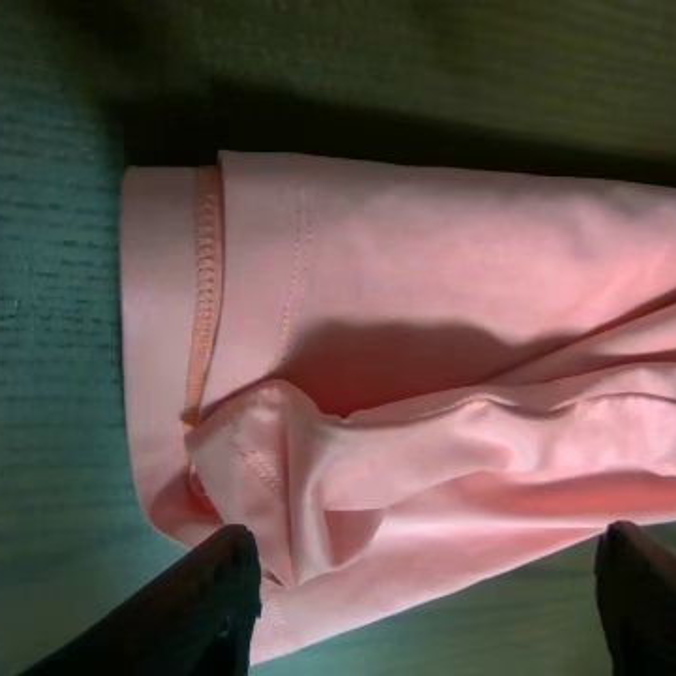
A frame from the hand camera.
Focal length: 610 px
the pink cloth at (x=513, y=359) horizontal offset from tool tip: 1 in right.
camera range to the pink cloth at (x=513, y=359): 7 in.
